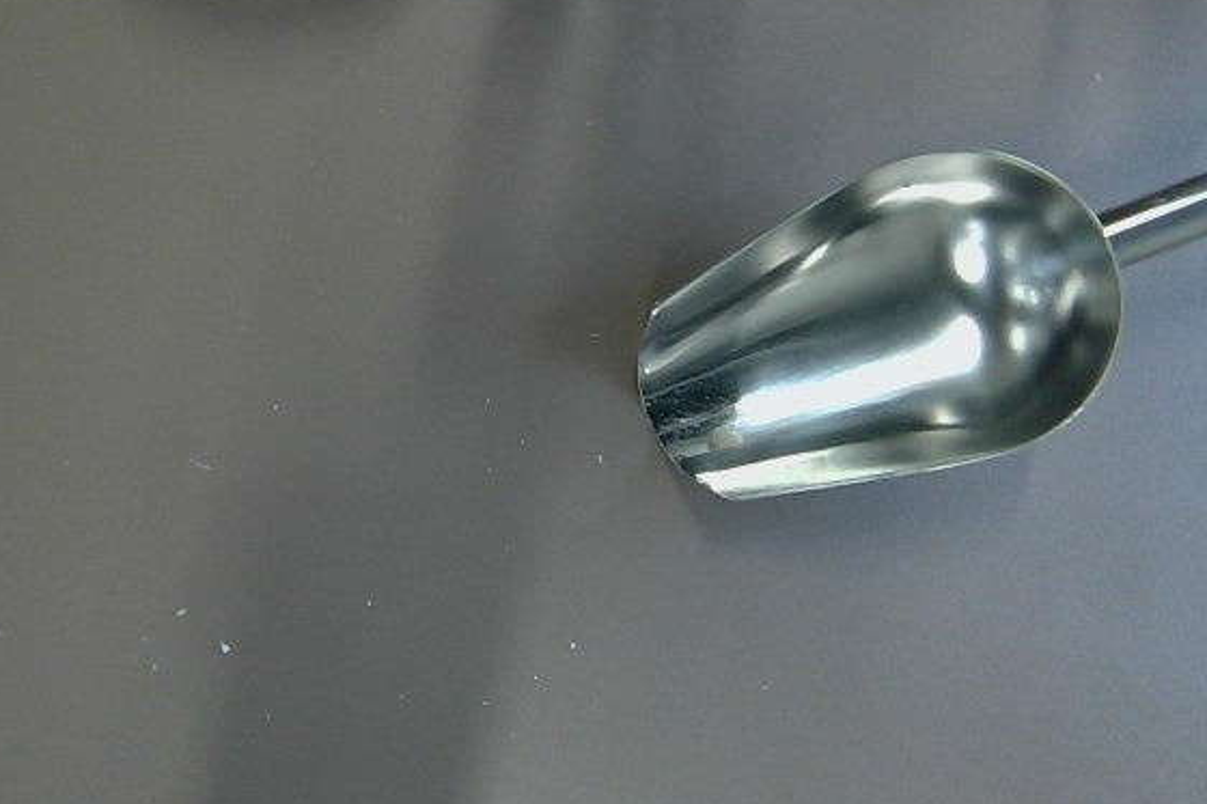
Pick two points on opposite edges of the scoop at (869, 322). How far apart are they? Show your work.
Actual span ~ 15.3 cm
Endpoints: (638, 362), (1120, 280)
Span in pixels = sqrt((1120 - 638)**2 + (362 - 280)**2) = 489 px
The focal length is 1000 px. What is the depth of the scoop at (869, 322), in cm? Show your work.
Depth = focal length * actual span / span in pixels = 1000 * 15.3 / 489 = 31.3 cm
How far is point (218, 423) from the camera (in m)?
0.35
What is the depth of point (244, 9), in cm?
37.1
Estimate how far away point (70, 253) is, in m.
0.36
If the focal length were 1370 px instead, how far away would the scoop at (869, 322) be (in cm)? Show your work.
Depth = focal length * actual span / span in pixels = 1370 * 15.3 / 489 = 42.9 cm
